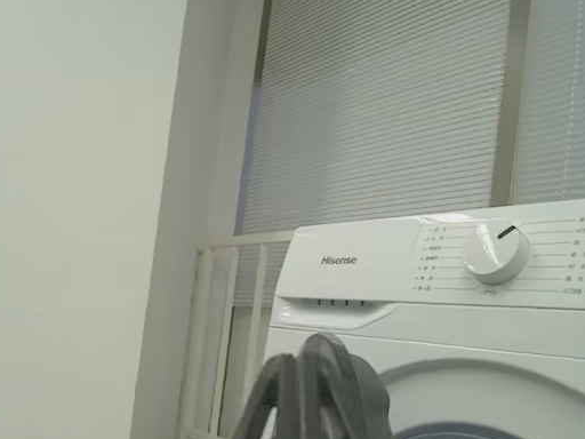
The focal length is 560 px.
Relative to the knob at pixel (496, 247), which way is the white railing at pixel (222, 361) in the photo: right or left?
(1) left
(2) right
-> 1
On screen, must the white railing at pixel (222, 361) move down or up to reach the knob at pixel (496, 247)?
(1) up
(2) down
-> 1
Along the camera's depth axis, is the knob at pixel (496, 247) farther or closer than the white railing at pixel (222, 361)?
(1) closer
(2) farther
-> 1
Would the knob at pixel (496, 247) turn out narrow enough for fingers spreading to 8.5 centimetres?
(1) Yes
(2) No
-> 1
